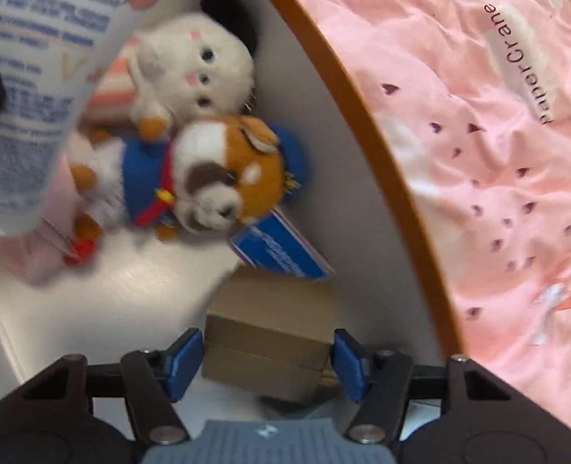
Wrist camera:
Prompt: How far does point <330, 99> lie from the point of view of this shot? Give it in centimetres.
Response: Close to 16.1cm.

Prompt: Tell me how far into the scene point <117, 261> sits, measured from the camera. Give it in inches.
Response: 7.5in.

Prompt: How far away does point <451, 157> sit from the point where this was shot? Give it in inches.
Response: Looks like 10.1in.

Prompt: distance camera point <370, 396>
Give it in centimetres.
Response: Depth: 7.0cm.

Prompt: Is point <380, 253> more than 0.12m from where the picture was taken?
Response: Yes.

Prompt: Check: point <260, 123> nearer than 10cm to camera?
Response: No.

